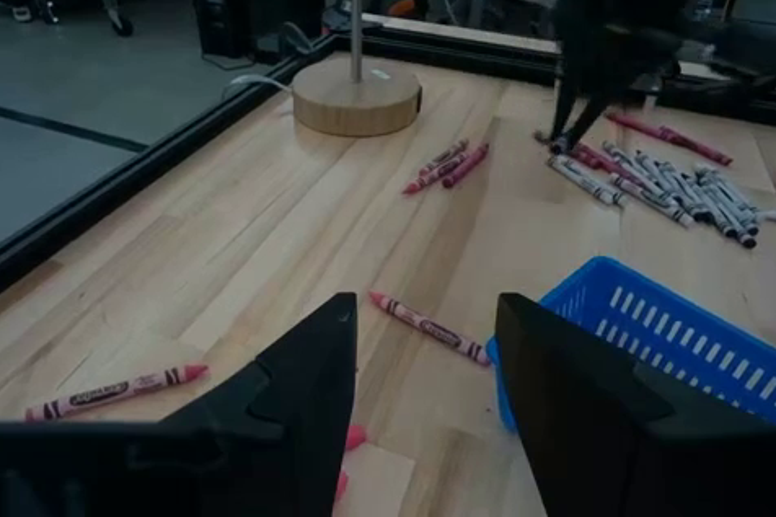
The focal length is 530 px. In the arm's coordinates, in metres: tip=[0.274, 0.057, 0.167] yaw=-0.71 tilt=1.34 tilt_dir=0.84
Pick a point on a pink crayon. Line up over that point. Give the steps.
Pink crayon: at (67, 405)
Spot straight below the gripper: below the image
Gap right in the image ≈ -0.173 m
Gap up in the image ≈ 0.100 m
Image right, in the arm's axes = (cos(yaw), sin(yaw)) = (cos(-0.71), sin(-0.71)) = (0.758, -0.652)
Image up, in the arm's axes = (-sin(yaw), cos(yaw)) = (0.652, 0.758)
Move = gap right × image right + gap up × image up = -0.173 × (0.758, -0.652) + 0.100 × (0.652, 0.758) = (-0.066, 0.189) m
Target = tip + move = (0.274, 0.057) + (-0.066, 0.189) = (0.208, 0.246) m
Length of the move = √((-0.066)² + 0.189²) = 0.200 m
Lined up before moving (within 0.02 m)? 0.200 ≥ 0.02, so no
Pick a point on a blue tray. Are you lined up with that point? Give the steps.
Blue tray: at (607, 297)
Spot straight below the gripper: below the image
Gap right in the image ≈ 0.127 m
Gap up in the image ≈ 0.158 m
Image right, in the arm's axes = (cos(yaw), sin(yaw)) = (cos(-0.71), sin(-0.71)) = (0.758, -0.652)
Image up, in the arm's axes = (-sin(yaw), cos(yaw)) = (0.652, 0.758)
Move = gap right × image right + gap up × image up = 0.127 × (0.758, -0.652) + 0.158 × (0.652, 0.758) = (0.199, 0.037) m
Target = tip + move = (0.274, 0.057) + (0.199, 0.037) = (0.473, 0.094) m
Length of the move = √(0.199² + 0.037²) = 0.202 m
Lined up (within 0.02 m)? 0.202 ≥ 0.02, so no
